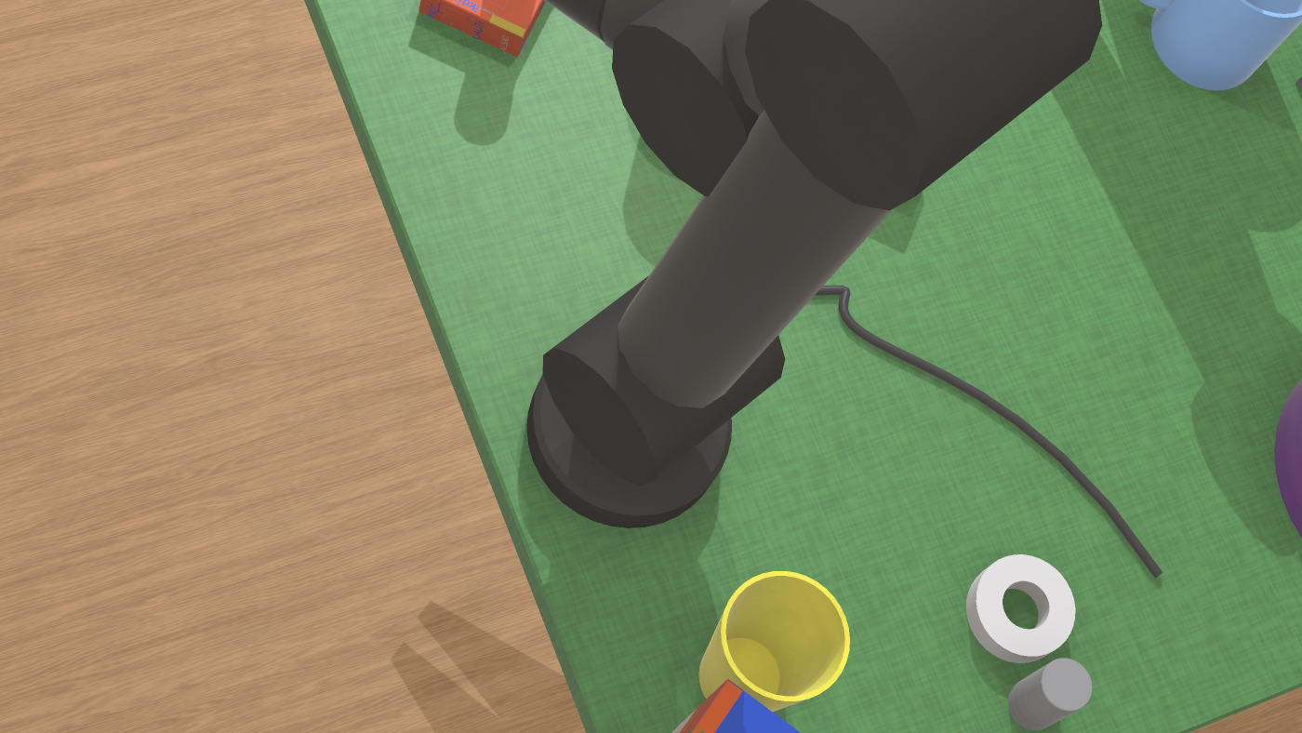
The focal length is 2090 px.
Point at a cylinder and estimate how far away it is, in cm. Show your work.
Location: (1050, 694)
Opposite edges: (1037, 671), (1063, 717)
Size in the image = √((1063 − 1037)² + (717 − 671)²) = 53 px
Physical size ≈ 3.2 cm
Depth = focal length × physical size ÷ size in the image = 2090 × 3.2 ÷ 53 = 126.2 cm
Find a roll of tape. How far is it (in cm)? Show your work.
Location: (1044, 596)
Opposite edges: (983, 571), (1058, 646)
Size in the image = √((1058 − 983)² + (646 − 571)²) = 106 px
Physical size ≈ 6.7 cm
Depth = focal length × physical size ÷ size in the image = 2090 × 6.7 ÷ 106 = 132.1 cm
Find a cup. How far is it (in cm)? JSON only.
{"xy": [777, 641], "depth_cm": 130.4}
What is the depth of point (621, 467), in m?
1.242
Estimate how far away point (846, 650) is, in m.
1.219
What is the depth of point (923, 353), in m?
1.423
